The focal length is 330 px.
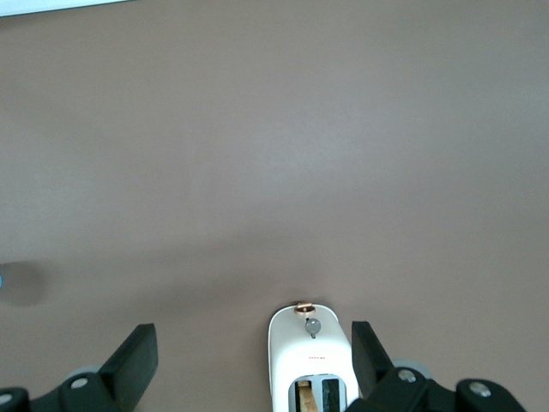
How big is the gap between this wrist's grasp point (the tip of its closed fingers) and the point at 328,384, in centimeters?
43.7

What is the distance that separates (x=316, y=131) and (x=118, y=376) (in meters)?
0.57

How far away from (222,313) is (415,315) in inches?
15.09

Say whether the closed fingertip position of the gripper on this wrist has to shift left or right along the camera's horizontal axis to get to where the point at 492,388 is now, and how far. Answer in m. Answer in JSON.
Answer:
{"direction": "right", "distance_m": 0.072}

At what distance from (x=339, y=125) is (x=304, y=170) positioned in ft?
0.35

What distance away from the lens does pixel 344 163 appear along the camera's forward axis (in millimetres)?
634

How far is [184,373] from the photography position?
657mm

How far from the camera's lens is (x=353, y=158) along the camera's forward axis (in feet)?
2.08

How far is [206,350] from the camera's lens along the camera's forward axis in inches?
25.79

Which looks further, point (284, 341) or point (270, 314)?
point (270, 314)

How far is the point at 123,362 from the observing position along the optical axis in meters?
0.12

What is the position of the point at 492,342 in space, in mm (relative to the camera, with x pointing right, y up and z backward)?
(437, -273, -665)

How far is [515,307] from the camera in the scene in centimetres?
66.1

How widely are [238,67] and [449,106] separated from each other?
0.41 m

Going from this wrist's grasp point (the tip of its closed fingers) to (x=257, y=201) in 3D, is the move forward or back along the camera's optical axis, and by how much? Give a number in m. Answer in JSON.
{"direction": "forward", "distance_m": 0.473}

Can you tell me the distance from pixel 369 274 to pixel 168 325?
0.41 metres

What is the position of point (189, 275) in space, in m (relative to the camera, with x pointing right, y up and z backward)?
(-0.170, -0.132, -0.644)

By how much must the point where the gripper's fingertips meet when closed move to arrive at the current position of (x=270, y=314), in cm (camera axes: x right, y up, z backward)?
(-0.1, -15.1, -48.9)

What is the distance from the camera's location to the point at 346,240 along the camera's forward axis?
64.4cm

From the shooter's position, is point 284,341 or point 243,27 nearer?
point 284,341

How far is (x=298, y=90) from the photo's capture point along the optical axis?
0.62m

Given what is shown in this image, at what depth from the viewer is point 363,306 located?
65.5 centimetres

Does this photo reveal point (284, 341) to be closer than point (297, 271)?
Yes

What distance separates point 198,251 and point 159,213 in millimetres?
103

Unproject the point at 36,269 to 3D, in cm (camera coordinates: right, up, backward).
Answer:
(-46.6, -12.1, -63.7)
